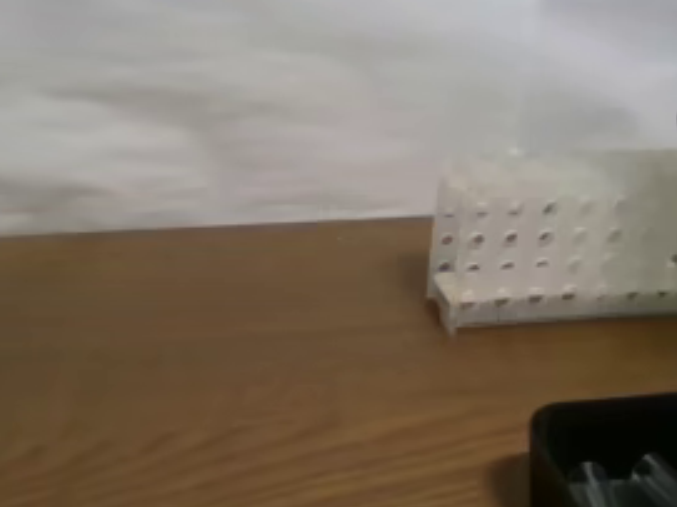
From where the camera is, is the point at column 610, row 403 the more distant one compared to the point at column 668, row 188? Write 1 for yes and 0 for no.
0

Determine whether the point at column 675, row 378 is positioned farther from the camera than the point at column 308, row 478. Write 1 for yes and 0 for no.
1

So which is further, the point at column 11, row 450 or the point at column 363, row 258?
point at column 363, row 258

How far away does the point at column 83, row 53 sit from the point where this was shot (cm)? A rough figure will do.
57

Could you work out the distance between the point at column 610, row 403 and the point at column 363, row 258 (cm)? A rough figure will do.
26

